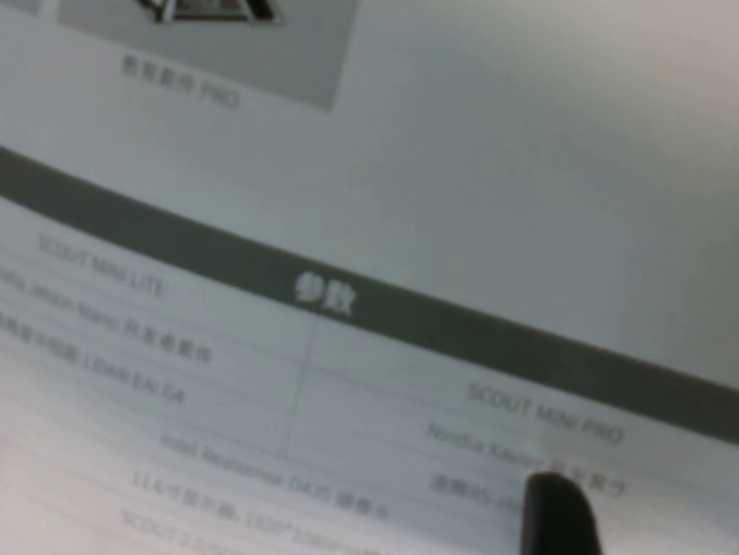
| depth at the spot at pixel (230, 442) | 5 in. |
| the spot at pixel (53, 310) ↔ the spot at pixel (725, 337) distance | 4 in. |
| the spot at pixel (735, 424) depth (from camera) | 4 in. |
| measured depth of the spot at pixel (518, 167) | 4 in. |
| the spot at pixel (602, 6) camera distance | 4 in. |
